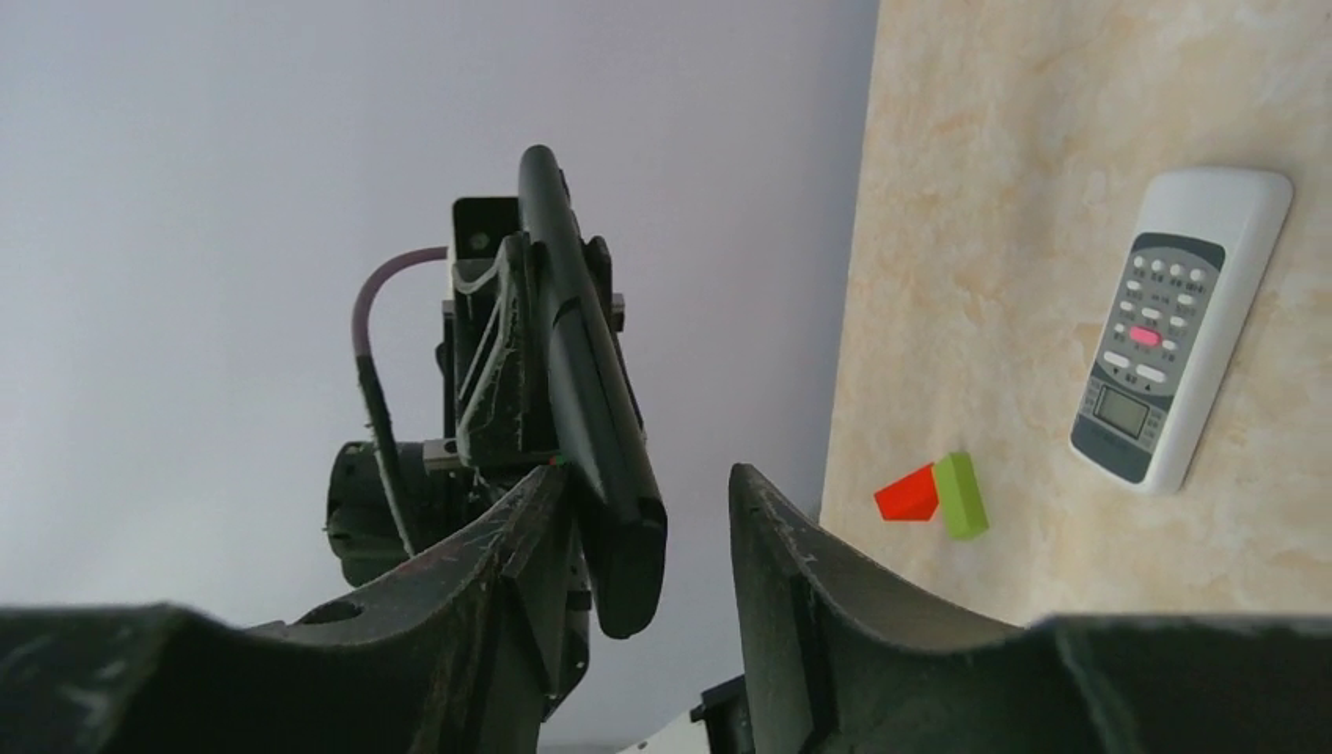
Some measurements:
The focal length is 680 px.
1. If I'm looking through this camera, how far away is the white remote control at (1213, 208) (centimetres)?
Its depth is about 25.8 cm.
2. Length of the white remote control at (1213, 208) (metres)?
0.130 m or so.
